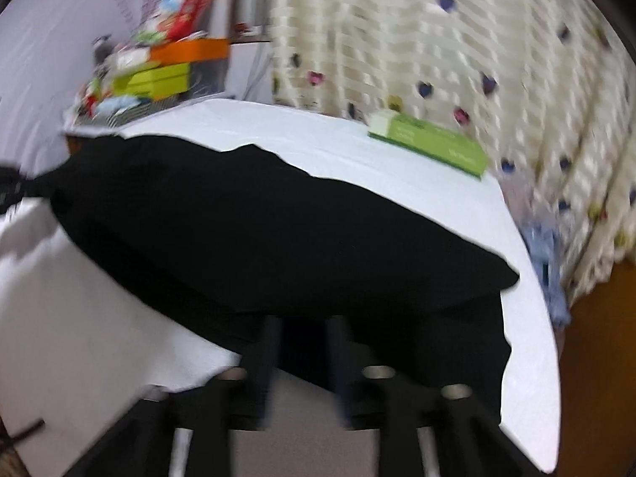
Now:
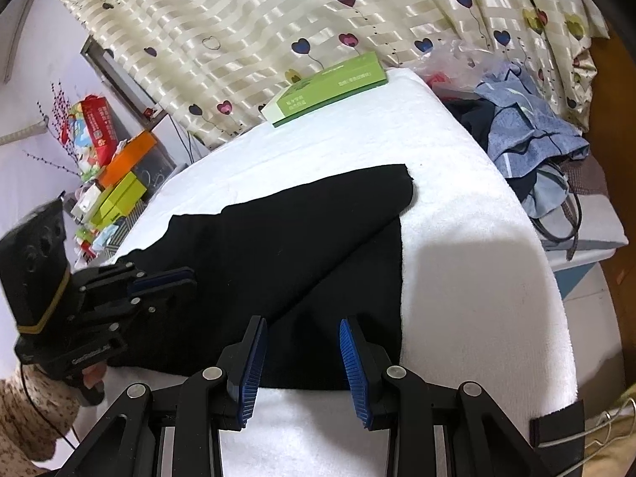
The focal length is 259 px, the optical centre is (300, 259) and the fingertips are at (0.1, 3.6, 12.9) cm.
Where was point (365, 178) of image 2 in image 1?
[477, 256]
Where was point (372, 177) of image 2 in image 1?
[483, 258]
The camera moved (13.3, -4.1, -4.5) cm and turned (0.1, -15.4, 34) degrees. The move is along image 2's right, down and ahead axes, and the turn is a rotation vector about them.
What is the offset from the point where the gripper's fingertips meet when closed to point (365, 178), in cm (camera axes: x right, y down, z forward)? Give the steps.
Same point in image 1: (477, 256)
Lens distortion: too large to triangulate
Depth ≈ 19.2 cm
Right of the camera ≈ 5.1 cm
Down from the camera ≈ -6.3 cm
From the fingertips = (right, down, depth) - fingertips = (5.1, -6.3, 19.2) - (0.1, 3.6, 12.9) = (5.0, -9.9, 6.3) cm
Between the fingers? no
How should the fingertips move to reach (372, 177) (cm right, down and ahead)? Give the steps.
Same point in image 1: (483, 258)
Lens distortion: too large to triangulate
Depth ≈ 18.9 cm
Right of the camera ≈ 5.6 cm
Down from the camera ≈ -6.4 cm
From the fingertips = (right, down, depth) - fingertips = (5.6, -6.4, 18.9) - (0.1, 3.6, 12.9) = (5.5, -10.0, 6.0) cm
Between the fingers? no
